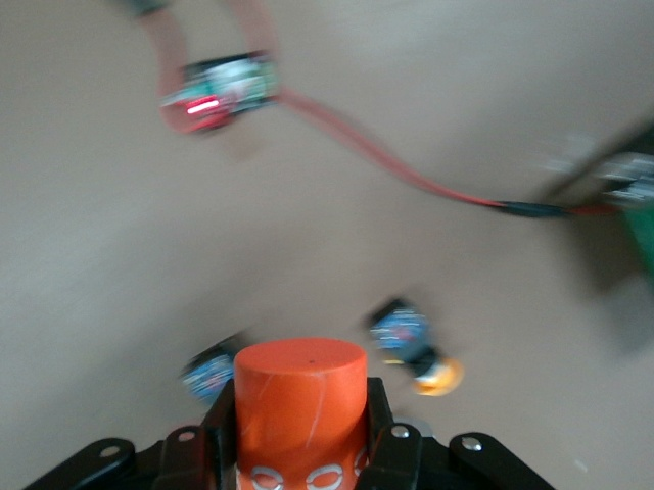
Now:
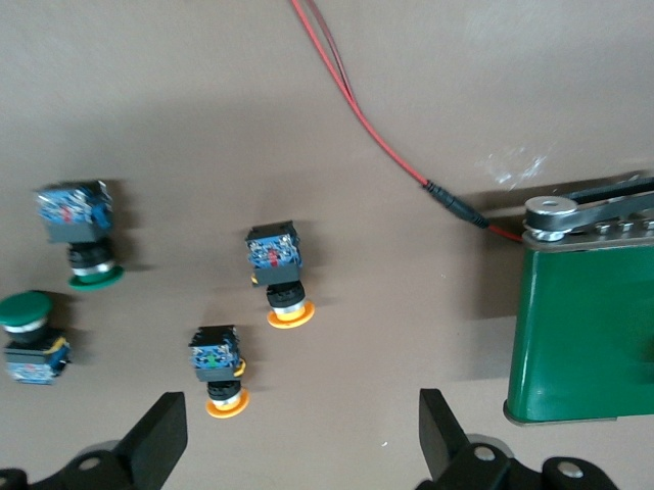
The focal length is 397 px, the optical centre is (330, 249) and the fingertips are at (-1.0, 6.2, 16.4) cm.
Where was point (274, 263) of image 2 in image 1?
[406, 337]
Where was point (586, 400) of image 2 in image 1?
out of view
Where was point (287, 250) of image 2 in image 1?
[411, 320]
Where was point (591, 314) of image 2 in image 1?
out of view
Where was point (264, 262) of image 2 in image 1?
[397, 341]
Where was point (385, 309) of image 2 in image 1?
[519, 330]
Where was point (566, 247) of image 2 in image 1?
out of view
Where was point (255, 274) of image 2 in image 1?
[394, 355]
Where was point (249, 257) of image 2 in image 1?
[379, 343]
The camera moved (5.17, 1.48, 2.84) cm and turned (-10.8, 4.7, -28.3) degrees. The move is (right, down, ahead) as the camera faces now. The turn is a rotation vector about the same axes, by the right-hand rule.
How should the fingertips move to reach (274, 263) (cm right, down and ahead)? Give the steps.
Match in image 1: (406, 337)
Lens distortion: small
Corrected for the turn = (406, 337) rotated by (10.8, -4.7, 28.3) degrees = (341, 280)
Parallax in x = 341 - 274 = 67 px
Pixels from centre = 341 - 330 = 11 px
Depth = (focal length * move right - pixels from centre * move ahead) / parallax = (397 * 5.17 - 11 * 2.84) / 67 = (2052.49 - 31.24) / 67 = 2021.25 / 67 = 30.2 cm
Right of the camera = (x - centre x) * depth / focal length = (274 - 330) * 30.2 / 397 = -4.3 cm
Down from the camera = (y - centre y) * depth / focal length = (263 - 249) * 30.2 / 397 = 1.1 cm
Offset = (right, down, depth) - fingertips = (-4.3, 1.1, 30.2) - (-1.0, 6.2, 16.4) = (-3.3, -5.1, 13.8) cm
Between the fingers? no
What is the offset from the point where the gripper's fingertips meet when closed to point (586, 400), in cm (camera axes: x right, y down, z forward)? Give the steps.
Match in image 1: out of view, so can't triangulate
Estimated depth ~ 29.4 cm
Right of the camera ~ 19.2 cm
Down from the camera ~ 11.3 cm
Offset = (right, down, depth) - fingertips = (19.2, 11.3, 29.4) - (-1.0, 6.2, 16.4) = (20.2, 5.1, 13.0) cm
Between the fingers? no
